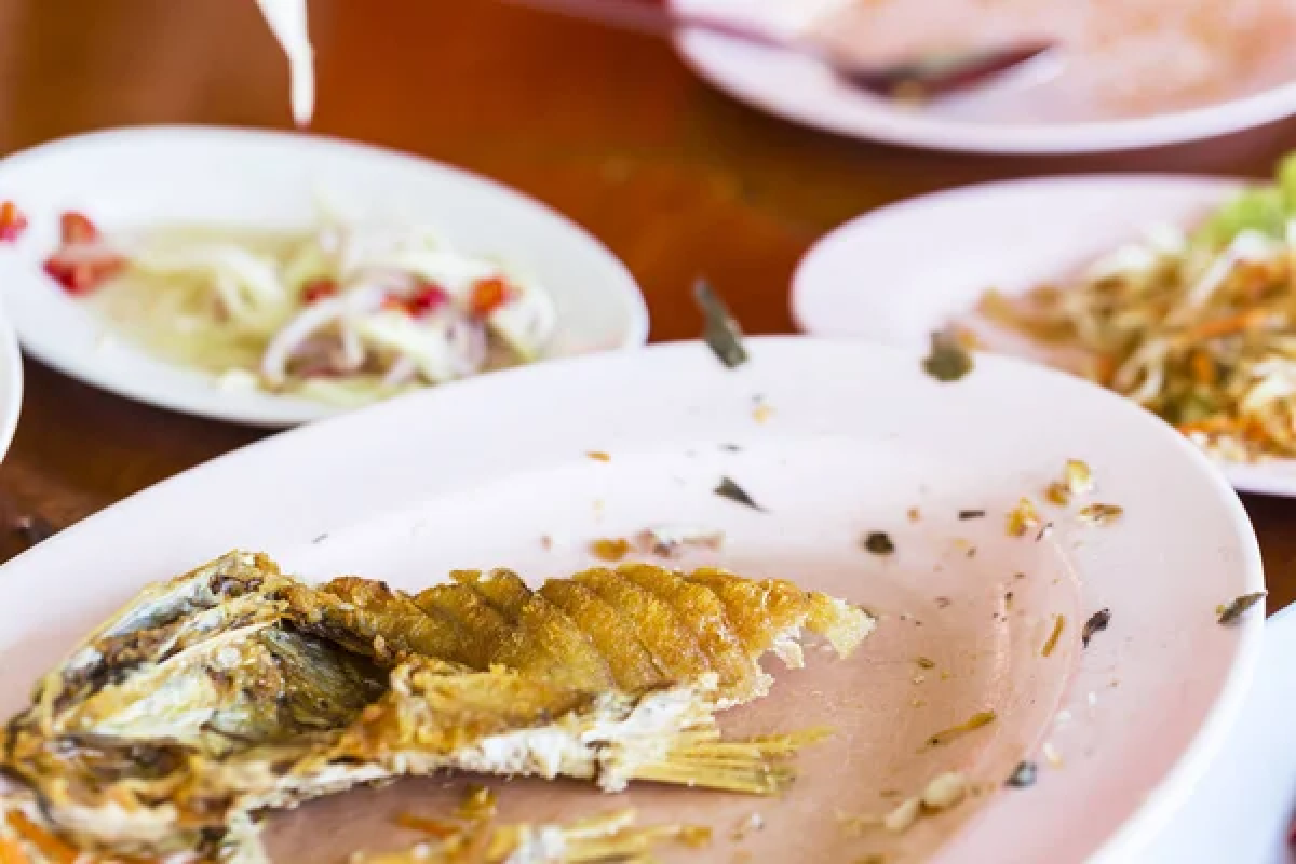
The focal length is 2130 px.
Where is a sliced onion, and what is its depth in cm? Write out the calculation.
Location: (314, 325)
Edges: (262, 366), (376, 286)
Size in pixels = √((376 - 262)² + (366 - 286)²) = 139 px
True size ≈ 3.7 cm
Distance = focal length · true size / size in pixels = 2130 · 3.7 / 139 = 56.7 cm
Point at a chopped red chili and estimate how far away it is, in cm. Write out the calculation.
Location: (83, 271)
Edges: (48, 273), (124, 266)
Size in pixels = √((124 - 48)² + (273 - 266)²) = 76 px
True size ≈ 2.1 cm
Distance = focal length · true size / size in pixels = 2130 · 2.1 / 76 = 58.9 cm
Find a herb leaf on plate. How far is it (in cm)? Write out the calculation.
Location: (720, 327)
Edges: (698, 279), (737, 366)
Size in pixels = √((737 - 698)² + (366 - 279)²) = 95 px
True size ≈ 2.3 cm
Distance = focal length · true size / size in pixels = 2130 · 2.3 / 95 = 51.6 cm
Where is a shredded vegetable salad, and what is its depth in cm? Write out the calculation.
Location: (309, 305)
Edges: (46, 271), (551, 331)
Size in pixels = √((551 - 46)² + (331 - 271)²) = 509 px
True size ≈ 14.0 cm
Distance = focal length · true size / size in pixels = 2130 · 14.0 / 509 = 58.6 cm
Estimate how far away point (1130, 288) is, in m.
0.61
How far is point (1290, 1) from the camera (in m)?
0.76
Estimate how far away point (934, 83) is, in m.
0.70
